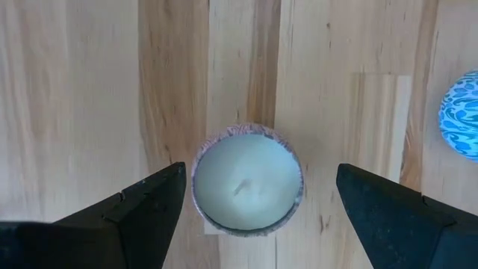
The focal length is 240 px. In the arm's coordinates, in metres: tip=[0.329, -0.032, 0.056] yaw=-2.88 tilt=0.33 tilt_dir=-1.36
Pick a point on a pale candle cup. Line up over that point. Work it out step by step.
Pale candle cup: at (248, 178)
Where the gripper would land: (258, 170)
Gap right in the image ≈ -0.005 m
Gap up in the image ≈ -0.005 m
Image right, in the arm's axes = (cos(yaw), sin(yaw)) = (cos(-2.88), sin(-2.88)) = (-0.966, -0.259)
Image up, in the arm's axes = (-sin(yaw), cos(yaw)) = (0.259, -0.966)
Move = gap right * image right + gap up * image up = -0.005 * (-0.966, -0.259) + (-0.005) * (0.259, -0.966) = (0.004, 0.006) m
Target = tip + move = (0.329, -0.032) + (0.004, 0.006) = (0.333, -0.026) m
Length of the move = sqrt(0.004^2 + 0.006^2) = 0.007 m
Lined up before moving (within 0.02 m)? 0.007 < 0.02, so yes
